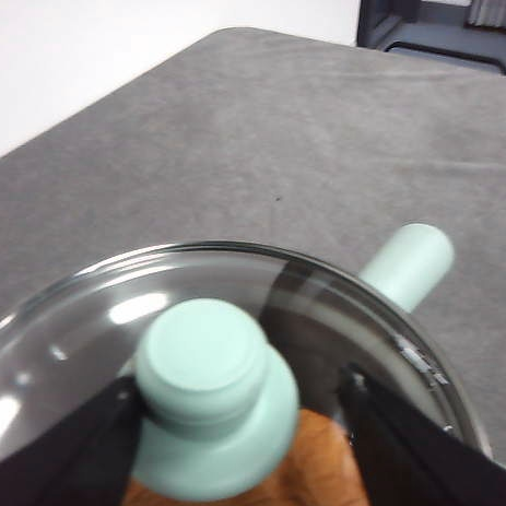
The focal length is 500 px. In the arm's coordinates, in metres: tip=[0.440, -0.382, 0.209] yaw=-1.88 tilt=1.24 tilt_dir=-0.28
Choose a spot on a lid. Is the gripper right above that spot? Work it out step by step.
Lid: at (106, 317)
Going straight down, the gripper lands at: (248, 382)
Gap right in the picture ≈ -0.052 m
Gap up in the picture ≈ 0.048 m
Picture right, in the arm's axes = (cos(yaw), sin(yaw)) = (cos(-1.88), sin(-1.88)) = (-0.304, -0.953)
Picture up, in the arm's axes = (-sin(yaw), cos(yaw)) = (0.953, -0.304)
Move = gap right × picture right + gap up × picture up = -0.052 × (-0.304, -0.953) + 0.048 × (0.953, -0.304) = (0.062, 0.035) m
Target = tip + move = (0.440, -0.382) + (0.062, 0.035) = (0.502, -0.347) m
Length of the move = √(0.062² + 0.035²) = 0.071 m
Lined up (within 0.02 m)? 0.071 ≥ 0.02, so no
